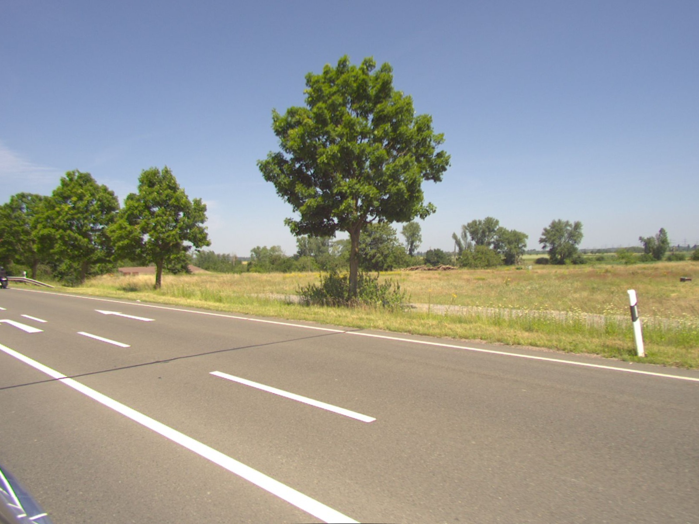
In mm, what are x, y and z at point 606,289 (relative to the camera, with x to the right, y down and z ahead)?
(14101, 1484, 23958)

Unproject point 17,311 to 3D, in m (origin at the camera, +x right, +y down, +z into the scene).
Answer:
(-11.97, 1.72, 15.71)

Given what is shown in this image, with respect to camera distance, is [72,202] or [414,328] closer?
[414,328]

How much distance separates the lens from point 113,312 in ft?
48.8

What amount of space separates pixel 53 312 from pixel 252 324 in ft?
28.8

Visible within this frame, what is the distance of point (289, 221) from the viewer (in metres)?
14.9

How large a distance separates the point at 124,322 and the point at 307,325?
5.22m

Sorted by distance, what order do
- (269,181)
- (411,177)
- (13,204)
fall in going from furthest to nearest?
(13,204), (269,181), (411,177)

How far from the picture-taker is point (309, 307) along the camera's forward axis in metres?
15.3

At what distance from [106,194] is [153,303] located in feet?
73.2

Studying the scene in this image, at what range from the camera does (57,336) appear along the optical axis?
9.52 metres

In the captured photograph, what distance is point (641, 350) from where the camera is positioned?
6970 millimetres

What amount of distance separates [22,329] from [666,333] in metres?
14.4

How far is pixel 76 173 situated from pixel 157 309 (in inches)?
1045

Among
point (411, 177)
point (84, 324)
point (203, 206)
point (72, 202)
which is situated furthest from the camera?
point (72, 202)

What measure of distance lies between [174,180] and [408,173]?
57.4 feet

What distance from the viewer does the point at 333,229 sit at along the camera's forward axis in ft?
50.9

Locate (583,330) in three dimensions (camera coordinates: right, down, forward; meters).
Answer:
(4.89, 1.39, 9.14)

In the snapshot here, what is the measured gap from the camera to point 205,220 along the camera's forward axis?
2638cm

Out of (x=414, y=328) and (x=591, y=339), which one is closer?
(x=591, y=339)

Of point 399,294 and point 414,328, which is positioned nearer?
point 414,328

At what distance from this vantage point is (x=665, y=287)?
26.4 m

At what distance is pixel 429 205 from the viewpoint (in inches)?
604
